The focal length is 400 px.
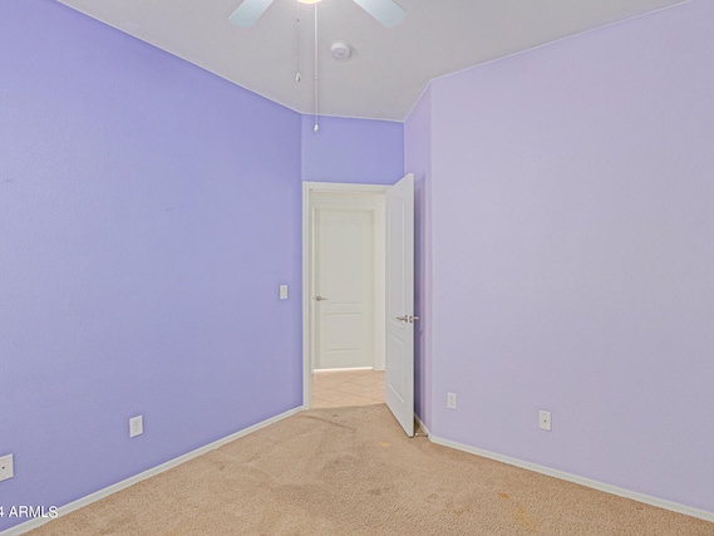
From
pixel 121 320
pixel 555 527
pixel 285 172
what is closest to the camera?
pixel 555 527

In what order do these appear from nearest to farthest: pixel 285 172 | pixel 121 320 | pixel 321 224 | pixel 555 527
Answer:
pixel 555 527, pixel 121 320, pixel 285 172, pixel 321 224

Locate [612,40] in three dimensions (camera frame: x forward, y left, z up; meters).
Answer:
(2.23, -1.45, 1.29)

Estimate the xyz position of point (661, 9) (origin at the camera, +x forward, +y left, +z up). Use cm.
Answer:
(206, -160, 136)

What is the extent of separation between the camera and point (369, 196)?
498 cm

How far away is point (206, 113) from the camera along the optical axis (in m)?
2.87

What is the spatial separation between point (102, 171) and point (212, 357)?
138 cm

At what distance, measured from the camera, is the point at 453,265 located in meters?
2.83

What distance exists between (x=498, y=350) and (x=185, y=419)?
2.14 metres

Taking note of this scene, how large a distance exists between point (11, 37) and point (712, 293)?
143 inches

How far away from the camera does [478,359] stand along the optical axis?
2.73 meters

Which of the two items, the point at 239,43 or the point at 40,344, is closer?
the point at 40,344

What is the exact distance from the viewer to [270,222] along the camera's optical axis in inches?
132

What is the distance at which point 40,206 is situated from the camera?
2069mm

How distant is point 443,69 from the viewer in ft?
9.10

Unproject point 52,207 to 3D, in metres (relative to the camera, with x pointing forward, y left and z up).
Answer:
(2.11, 1.55, 0.31)

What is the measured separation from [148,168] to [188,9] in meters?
0.93

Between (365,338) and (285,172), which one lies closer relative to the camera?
(285,172)

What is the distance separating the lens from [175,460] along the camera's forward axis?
2.65 meters

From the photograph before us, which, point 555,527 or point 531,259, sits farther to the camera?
point 531,259

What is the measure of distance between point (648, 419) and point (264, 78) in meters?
3.24

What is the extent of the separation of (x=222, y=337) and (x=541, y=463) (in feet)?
7.56

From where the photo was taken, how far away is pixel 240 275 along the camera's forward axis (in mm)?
3115
